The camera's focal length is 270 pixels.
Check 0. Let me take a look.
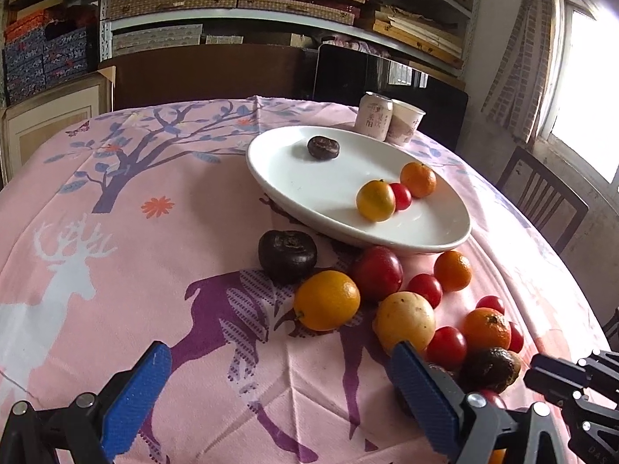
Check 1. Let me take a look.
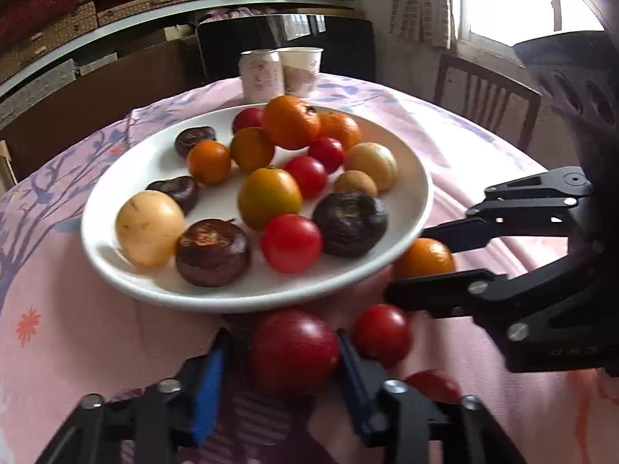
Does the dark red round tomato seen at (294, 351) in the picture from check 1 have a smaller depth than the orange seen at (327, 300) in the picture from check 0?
yes
